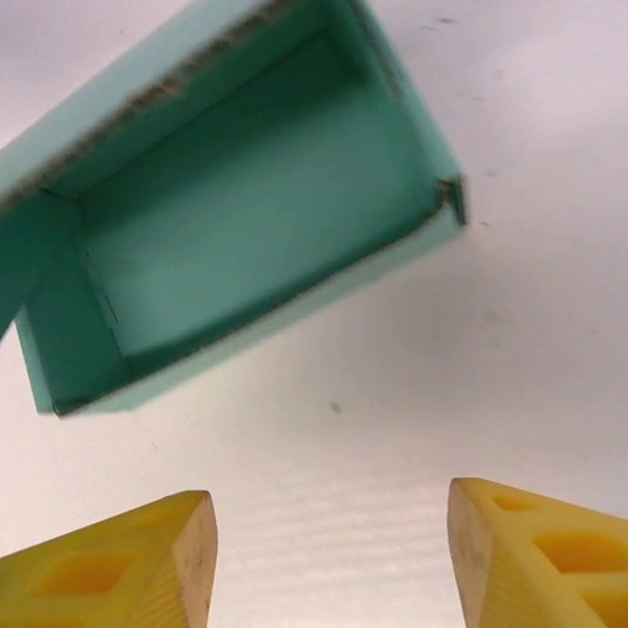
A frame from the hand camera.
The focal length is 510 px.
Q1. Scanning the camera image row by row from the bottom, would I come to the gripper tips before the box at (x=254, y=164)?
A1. yes

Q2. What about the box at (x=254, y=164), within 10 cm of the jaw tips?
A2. no

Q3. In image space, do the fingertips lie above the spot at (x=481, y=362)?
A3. no

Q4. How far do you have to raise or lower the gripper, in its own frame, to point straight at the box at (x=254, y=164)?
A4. up 3.8 cm

